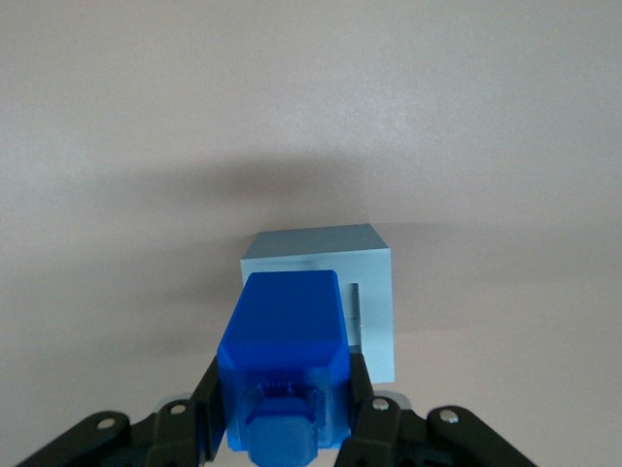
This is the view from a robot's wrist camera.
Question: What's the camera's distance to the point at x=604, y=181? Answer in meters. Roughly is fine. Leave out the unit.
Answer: 0.30

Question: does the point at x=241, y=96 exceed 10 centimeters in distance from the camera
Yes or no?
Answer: yes

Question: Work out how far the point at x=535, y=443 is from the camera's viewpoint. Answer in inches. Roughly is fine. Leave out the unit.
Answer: 14

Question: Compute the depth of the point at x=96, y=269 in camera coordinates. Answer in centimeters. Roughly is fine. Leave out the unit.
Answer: 31

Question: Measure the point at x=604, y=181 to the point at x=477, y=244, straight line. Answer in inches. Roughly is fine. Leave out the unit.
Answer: 4

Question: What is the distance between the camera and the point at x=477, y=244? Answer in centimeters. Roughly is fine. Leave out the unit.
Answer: 31

